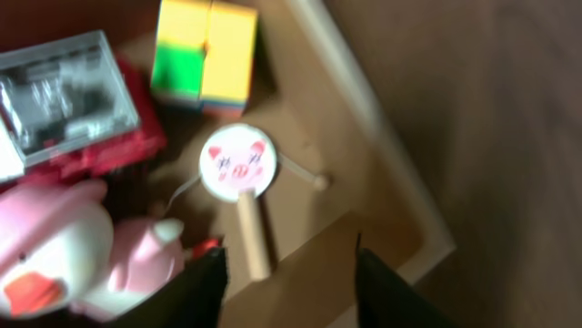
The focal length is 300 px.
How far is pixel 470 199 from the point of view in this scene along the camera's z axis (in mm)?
249

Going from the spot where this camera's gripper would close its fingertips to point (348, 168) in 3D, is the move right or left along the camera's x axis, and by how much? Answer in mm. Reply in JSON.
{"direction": "right", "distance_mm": 36}

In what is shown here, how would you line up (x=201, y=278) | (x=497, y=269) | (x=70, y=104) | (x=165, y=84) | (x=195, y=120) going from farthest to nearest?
(x=497, y=269) → (x=195, y=120) → (x=165, y=84) → (x=70, y=104) → (x=201, y=278)

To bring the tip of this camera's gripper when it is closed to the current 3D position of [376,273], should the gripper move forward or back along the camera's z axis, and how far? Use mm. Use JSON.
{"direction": "back", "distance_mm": 18}

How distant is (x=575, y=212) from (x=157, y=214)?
364 mm

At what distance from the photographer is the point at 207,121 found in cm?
20.1

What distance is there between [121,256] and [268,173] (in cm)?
10.1

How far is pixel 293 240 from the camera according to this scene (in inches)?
8.42

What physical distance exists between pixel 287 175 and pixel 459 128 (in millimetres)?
153

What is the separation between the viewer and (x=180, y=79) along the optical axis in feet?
0.483

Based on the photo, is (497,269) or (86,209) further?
(497,269)

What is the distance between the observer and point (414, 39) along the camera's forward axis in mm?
237

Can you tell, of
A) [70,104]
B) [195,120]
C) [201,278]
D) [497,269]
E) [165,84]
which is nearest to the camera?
[201,278]

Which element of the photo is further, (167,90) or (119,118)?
(167,90)

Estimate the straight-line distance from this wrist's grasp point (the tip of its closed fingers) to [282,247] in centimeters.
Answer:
12.0

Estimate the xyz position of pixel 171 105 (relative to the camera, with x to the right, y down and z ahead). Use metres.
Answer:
(-0.070, -0.034, 0.177)

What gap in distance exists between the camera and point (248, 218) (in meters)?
0.205

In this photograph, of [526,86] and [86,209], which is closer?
[86,209]

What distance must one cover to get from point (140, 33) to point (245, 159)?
0.102 metres

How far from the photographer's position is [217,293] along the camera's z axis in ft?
0.276

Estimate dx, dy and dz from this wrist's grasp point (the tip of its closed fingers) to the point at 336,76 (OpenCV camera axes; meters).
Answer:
(0.020, -0.070, 0.025)

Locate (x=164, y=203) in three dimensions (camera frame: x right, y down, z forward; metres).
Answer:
(-0.082, 0.027, 0.195)

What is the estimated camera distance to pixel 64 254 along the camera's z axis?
119 millimetres

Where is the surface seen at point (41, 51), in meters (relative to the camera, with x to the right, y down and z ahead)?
(-0.094, -0.042, 0.111)

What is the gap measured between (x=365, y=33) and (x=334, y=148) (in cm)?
11.1

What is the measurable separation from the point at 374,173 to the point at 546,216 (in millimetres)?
234

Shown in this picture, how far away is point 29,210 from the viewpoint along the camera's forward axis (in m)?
0.118
